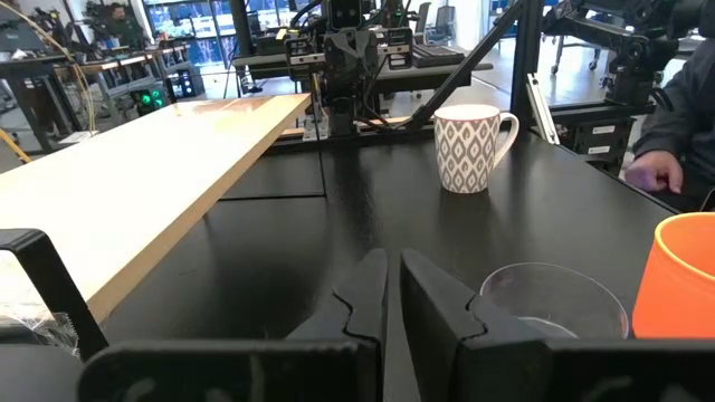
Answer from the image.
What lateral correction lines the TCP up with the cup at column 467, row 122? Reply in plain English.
I'd say 11.9 cm right.
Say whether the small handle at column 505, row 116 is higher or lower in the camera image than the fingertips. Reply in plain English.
In the camera image, the small handle at column 505, row 116 appears higher than the fingertips.
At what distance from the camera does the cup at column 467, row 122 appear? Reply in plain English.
Depth: 44.2 cm.
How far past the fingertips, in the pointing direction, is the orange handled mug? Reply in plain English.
Roughly 8.2 cm ahead of the tips.
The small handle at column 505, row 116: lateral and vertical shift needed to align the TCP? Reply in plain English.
The move is 18.1 cm right and 0.2 cm up.
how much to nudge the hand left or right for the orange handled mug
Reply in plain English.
Looks like 17.6 cm right.
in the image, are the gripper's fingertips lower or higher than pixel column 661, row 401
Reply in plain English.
In the image, the gripper's fingertips appear higher than pixel column 661, row 401.
